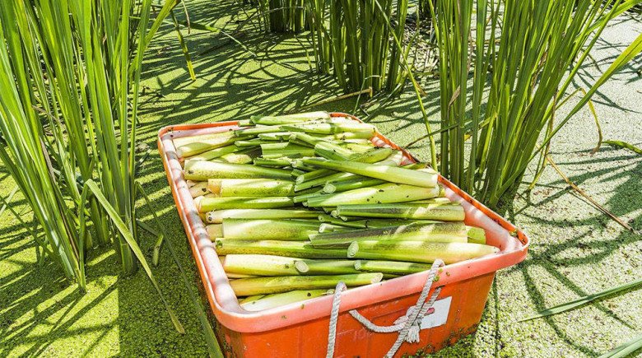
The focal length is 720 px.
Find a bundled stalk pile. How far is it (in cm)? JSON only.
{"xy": [319, 208], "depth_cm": 161.4}
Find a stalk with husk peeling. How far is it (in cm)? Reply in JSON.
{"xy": [299, 282], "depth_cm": 139.9}
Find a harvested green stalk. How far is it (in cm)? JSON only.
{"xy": [396, 234], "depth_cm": 148.8}
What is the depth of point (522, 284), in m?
1.694
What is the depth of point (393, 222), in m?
1.551
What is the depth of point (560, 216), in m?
1.933
